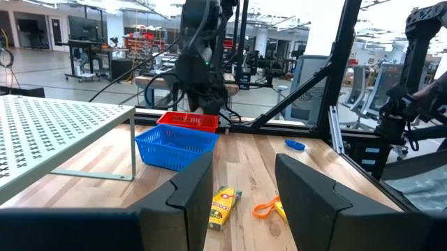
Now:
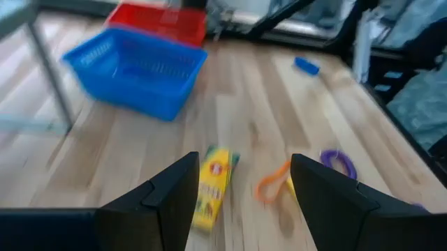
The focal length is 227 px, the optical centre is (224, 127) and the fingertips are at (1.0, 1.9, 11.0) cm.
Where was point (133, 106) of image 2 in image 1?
[171, 168]
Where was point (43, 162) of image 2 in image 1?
[118, 194]
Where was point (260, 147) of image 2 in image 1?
[257, 190]
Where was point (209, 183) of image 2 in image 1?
[220, 202]
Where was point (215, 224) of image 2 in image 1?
[224, 224]
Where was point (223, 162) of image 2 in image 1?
[229, 194]
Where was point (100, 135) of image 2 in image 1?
[151, 182]
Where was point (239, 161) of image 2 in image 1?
[242, 196]
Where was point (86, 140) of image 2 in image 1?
[143, 184]
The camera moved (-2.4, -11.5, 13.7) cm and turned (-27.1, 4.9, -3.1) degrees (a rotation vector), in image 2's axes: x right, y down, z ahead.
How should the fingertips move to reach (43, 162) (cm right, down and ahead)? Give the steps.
Same point in image 1: (118, 194)
Lens distortion: small
Corrected for the turn = (118, 194) rotated by (27.1, -4.9, 3.1) degrees = (95, 78)
Disparity in y = 78 - 162 = -84 px
Pixels from centre = 78 - 127 = -49 px
Depth = (focal length * move down - pixels from centre * move ahead) / disparity = (227 * (-11.5) - (-49) * 13.7) / (-84) = (-2610.5 - (-671.3)) / (-84) = -1939.2 / (-84) = 23.1 cm
Right of the camera ≈ -18.7 cm
Down from the camera ≈ 3.7 cm
From the fingertips = (right, down, depth) - fingertips = (-18.7, 3.7, 23.1) - (1.0, 1.9, 11.0) = (-19.7, 1.8, 12.1) cm
Between the fingers? no
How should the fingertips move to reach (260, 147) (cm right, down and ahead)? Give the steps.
Same point in image 1: (257, 190)
Lens distortion: small
Corrected for the turn = (257, 190) rotated by (27.1, -4.9, 3.1) degrees = (236, 82)
Disparity in y = 82 - 147 = -65 px
Pixels from centre = 82 - 127 = -45 px
Depth = (focal length * move down - pixels from centre * move ahead) / disparity = (227 * (-11.5) - (-45) * 13.7) / (-65) = (-2610.5 - (-616.5)) / (-65) = -1994 / (-65) = 30.7 cm
Right of the camera ≈ 4.7 cm
Down from the camera ≈ 2.7 cm
From the fingertips = (right, down, depth) - fingertips = (4.7, 2.7, 30.7) - (1.0, 1.9, 11.0) = (3.7, 0.8, 19.7) cm
Between the fingers? no
